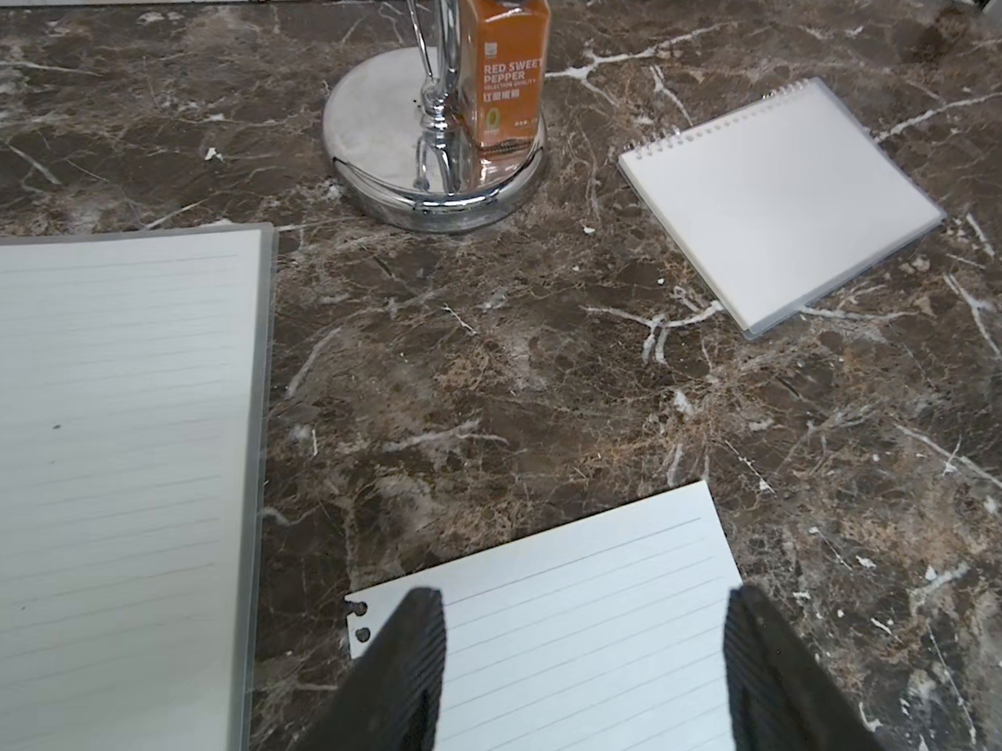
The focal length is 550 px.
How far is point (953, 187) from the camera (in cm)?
44.7
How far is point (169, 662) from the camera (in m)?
0.210
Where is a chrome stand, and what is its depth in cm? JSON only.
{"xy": [409, 162], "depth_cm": 33.4}
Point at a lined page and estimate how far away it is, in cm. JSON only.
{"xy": [583, 704], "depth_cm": 23.0}
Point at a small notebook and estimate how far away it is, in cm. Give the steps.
Location: (774, 190)
Endpoints: (733, 112), (839, 284)
Size in pixels = sqrt((839 - 733)^2 + (284 - 112)^2) = 202 px
Real size: about 15.1 cm
Depth = focal length * real size / size in pixels = 550 * 15.1 / 202 = 41.1 cm
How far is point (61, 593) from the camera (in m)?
0.214
